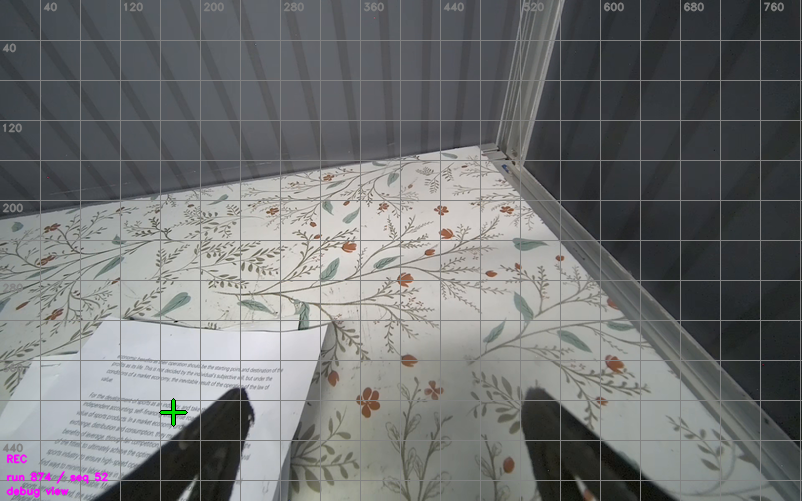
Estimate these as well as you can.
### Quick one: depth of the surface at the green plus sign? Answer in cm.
20

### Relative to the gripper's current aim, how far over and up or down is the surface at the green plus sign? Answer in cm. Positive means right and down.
[-15, 10]

